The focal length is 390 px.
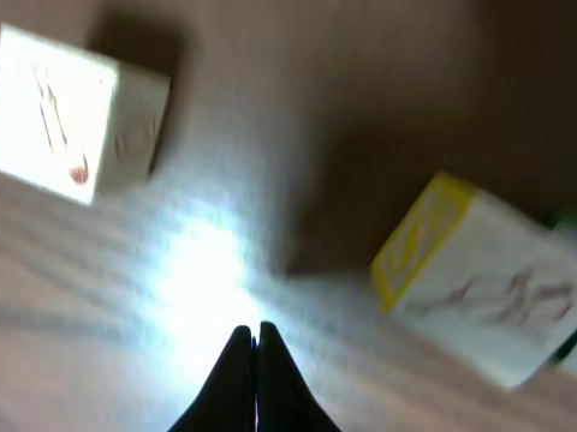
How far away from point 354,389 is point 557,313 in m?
0.062

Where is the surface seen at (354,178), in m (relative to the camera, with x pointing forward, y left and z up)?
(0.108, -0.017, 0.010)

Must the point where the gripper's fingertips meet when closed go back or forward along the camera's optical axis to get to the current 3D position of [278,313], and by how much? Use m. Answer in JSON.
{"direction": "forward", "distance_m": 0.025}

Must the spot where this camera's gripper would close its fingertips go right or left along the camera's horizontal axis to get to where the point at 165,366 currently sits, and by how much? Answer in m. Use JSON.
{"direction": "left", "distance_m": 0.031}

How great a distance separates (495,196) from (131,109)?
9.3cm

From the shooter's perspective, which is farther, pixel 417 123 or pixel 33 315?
pixel 33 315

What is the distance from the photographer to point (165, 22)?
0.337ft

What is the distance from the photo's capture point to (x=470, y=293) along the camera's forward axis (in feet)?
0.263

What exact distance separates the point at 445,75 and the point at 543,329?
61mm

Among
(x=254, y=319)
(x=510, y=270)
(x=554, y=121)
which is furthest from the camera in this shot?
(x=254, y=319)

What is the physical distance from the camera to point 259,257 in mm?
116

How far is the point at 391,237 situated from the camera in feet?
0.352

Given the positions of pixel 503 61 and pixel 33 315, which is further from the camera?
pixel 33 315

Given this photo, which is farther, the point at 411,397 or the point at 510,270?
the point at 411,397

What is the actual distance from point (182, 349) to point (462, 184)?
0.097m

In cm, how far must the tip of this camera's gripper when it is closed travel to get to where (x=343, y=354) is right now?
3.7

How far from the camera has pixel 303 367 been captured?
122mm

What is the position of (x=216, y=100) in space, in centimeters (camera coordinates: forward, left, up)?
(10.6, 2.0, 3.2)

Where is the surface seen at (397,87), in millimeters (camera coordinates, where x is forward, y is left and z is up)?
(101, -27, 33)

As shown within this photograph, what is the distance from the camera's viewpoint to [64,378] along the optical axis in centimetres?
13.3

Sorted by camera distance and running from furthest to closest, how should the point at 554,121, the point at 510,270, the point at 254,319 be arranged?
1. the point at 254,319
2. the point at 554,121
3. the point at 510,270

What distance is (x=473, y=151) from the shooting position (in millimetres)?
103

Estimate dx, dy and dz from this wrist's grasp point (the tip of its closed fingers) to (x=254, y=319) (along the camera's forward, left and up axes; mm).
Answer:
(26, 1, 2)

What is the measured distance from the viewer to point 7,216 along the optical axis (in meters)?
0.122

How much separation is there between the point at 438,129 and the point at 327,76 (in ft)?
0.102

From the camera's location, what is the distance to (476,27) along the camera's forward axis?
0.097 metres

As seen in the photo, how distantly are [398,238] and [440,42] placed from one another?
49 mm
